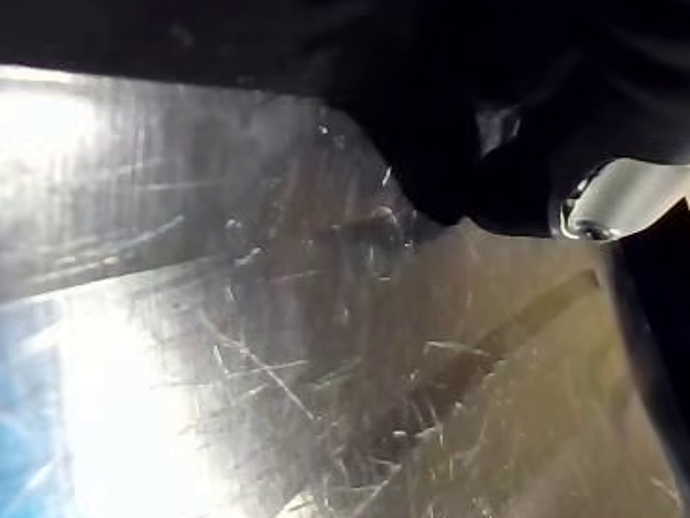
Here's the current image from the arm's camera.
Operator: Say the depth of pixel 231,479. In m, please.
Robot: 0.086 m
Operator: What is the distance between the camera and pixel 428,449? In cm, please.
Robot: 11.2 cm
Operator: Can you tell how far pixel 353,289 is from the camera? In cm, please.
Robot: 10.6 cm
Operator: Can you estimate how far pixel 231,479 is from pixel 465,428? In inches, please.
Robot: 2.1 in
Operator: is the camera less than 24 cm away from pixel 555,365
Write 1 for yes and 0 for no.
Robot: 1
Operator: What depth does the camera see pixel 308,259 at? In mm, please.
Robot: 101 mm
